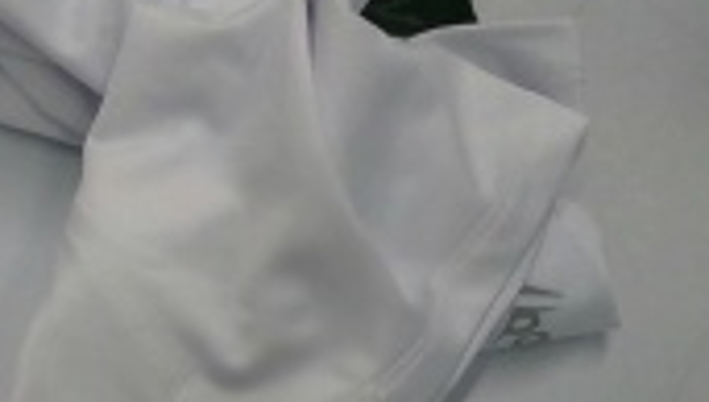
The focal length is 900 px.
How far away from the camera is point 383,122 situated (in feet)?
0.667

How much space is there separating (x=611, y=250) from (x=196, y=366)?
0.142m

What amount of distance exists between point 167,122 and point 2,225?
54 millimetres

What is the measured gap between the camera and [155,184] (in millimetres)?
199

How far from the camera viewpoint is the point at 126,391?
179 mm

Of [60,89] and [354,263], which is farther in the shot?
[60,89]

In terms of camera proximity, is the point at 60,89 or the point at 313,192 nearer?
the point at 313,192

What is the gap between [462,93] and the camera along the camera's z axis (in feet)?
0.740

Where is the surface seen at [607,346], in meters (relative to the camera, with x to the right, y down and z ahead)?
(0.070, 0.041, 0.253)

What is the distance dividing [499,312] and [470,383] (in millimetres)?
27

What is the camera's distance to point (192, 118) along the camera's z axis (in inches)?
8.13

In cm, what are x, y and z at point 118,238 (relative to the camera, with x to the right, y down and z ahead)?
(-5.1, 0.8, 19.0)

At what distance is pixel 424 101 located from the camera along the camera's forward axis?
21.0cm

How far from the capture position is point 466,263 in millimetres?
211

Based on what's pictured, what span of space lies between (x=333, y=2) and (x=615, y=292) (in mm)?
122

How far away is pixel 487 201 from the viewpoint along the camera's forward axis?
0.212m

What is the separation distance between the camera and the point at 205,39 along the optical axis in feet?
0.670

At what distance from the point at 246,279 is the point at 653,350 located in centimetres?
12.8

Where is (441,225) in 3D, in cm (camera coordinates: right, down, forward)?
(2.0, 0.6, 20.9)

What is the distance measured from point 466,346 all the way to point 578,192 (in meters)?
0.092
